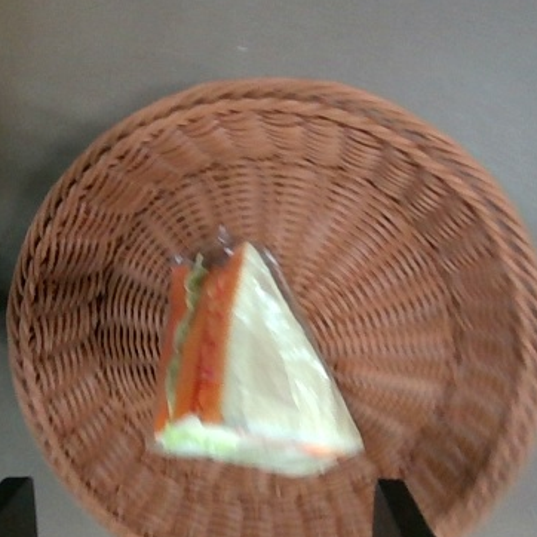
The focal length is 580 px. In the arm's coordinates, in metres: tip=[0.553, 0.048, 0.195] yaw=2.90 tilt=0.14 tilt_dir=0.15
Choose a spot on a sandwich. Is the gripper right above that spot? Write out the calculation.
Sandwich: pixel (248, 370)
Spot straight below the gripper: (252, 371)
Error right in the image ≈ -0.002 m
Error up in the image ≈ 0.000 m
Image right, in the arm's axes = (cos(yaw), sin(yaw)) = (cos(2.90), sin(2.90)) = (-0.971, 0.239)
Image up, in the arm's axes = (-sin(yaw), cos(yaw)) = (-0.239, -0.971)
Move = error right × image right + error up × image up = -0.002 × (-0.971, 0.239) + 0.000 × (-0.239, -0.971) = (0.002, 0.000) m
New position = tip + move = (0.553, 0.048) + (0.002, 0.000) = (0.555, 0.048) m
Distance to move = √(0.002² + 0.000²) = 0.002 m
Lined up (within 0.02 m)? 0.002 < 0.02, so yes
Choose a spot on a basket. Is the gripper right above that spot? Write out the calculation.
Basket: pixel (411, 236)
Spot straight below the gripper: (252, 371)
Error right in the image ≈ 0.081 m
Error up in the image ≈ 0.051 m
Image right, in the arm's axes = (cos(yaw), sin(yaw)) = (cos(2.90), sin(2.90)) = (-0.971, 0.239)
Image up, in the arm's axes = (-sin(yaw), cos(yaw)) = (-0.239, -0.971)
Move = error right × image right + error up × image up = 0.081 × (-0.971, 0.239) + 0.051 × (-0.239, -0.971) = (-0.091, -0.030) m
New position = tip + move = (0.553, 0.048) + (-0.091, -0.030) = (0.462, 0.018) m
Distance to move = √((-0.091)² + (-0.030)²) = 0.096 m
Lined up (within 0.02 m)? 0.096 ≥ 0.02, so no
